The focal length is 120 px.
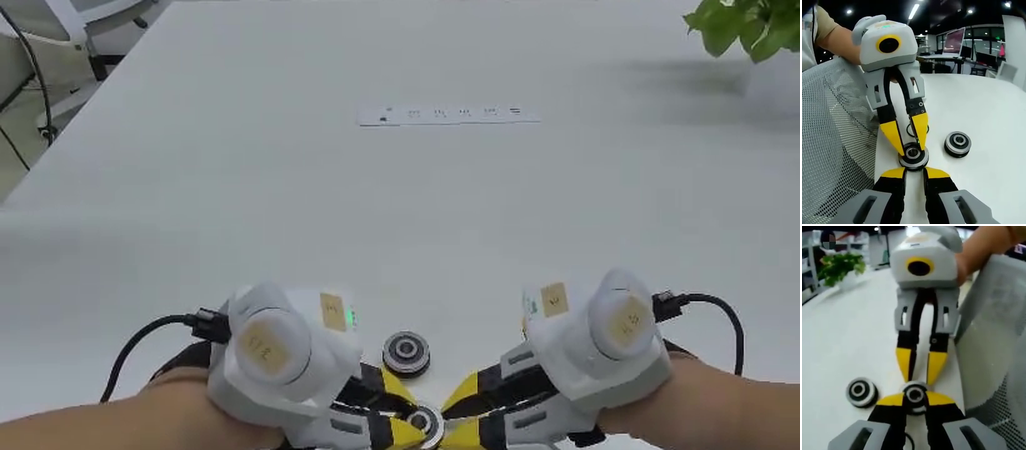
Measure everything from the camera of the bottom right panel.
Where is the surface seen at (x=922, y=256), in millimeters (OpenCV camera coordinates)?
(8, -75, 88)

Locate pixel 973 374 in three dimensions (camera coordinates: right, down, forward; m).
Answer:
(0.105, 0.065, 0.178)

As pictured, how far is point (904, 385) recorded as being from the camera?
0.439 ft

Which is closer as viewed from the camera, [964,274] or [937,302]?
[937,302]

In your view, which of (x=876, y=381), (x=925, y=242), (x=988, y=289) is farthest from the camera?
(x=988, y=289)

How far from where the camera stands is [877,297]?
44.0 centimetres

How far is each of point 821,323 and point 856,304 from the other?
6.29 inches

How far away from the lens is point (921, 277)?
4.52 inches

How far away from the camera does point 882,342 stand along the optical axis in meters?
0.223

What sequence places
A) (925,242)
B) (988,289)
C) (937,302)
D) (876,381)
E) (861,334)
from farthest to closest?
1. (861,334)
2. (988,289)
3. (876,381)
4. (937,302)
5. (925,242)

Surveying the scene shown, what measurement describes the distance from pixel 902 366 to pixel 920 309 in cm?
8.2

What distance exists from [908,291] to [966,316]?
0.498 ft

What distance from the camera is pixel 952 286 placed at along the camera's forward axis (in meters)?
0.130

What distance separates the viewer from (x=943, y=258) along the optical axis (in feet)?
0.292

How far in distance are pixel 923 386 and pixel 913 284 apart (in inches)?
4.97

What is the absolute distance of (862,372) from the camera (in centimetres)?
17.0

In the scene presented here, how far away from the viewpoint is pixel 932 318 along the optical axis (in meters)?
0.282

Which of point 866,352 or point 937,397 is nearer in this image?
point 937,397

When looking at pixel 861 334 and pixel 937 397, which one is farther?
pixel 861 334

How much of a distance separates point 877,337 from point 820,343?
0.171 meters

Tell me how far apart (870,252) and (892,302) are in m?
4.467

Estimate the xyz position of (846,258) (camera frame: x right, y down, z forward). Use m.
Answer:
(-0.420, -0.504, 0.515)

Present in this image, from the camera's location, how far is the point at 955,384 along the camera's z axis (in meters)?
0.148
